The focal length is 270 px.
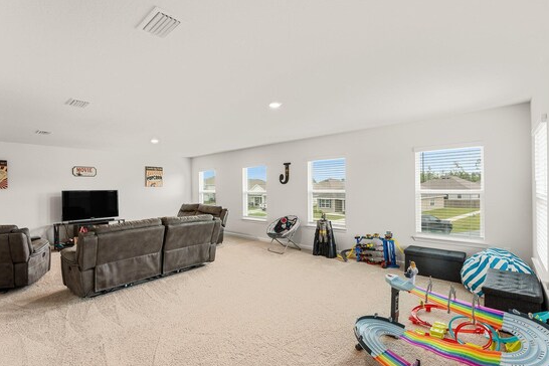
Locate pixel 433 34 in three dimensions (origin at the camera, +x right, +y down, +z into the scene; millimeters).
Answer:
(1171, -1087, 2054)

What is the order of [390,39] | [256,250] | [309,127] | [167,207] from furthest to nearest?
[167,207], [256,250], [309,127], [390,39]

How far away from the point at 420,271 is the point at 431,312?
4.26 feet

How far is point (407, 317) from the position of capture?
2893 mm

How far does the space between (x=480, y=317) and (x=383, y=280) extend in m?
1.96

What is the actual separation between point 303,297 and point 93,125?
4.39 m

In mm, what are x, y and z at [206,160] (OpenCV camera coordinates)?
(-2198, -718, 8809)

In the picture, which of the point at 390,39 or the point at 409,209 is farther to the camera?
the point at 409,209

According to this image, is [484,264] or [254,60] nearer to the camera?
[254,60]

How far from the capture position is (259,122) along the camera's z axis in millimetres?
4579

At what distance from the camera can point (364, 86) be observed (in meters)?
3.08

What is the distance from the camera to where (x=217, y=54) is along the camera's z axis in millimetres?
2302

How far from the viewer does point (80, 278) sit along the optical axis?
326cm

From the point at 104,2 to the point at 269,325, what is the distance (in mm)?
2880

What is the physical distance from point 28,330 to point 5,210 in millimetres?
5099

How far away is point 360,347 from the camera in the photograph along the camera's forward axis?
2289 millimetres

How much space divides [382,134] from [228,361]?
443cm

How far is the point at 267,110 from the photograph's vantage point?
3.92m

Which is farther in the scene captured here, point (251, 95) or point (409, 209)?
point (409, 209)

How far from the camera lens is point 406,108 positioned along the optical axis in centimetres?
390

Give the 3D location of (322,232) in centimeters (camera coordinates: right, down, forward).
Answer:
(96, 101, 549)

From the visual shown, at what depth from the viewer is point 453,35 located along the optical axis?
2.07 meters

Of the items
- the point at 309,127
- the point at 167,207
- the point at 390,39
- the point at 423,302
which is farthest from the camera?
the point at 167,207
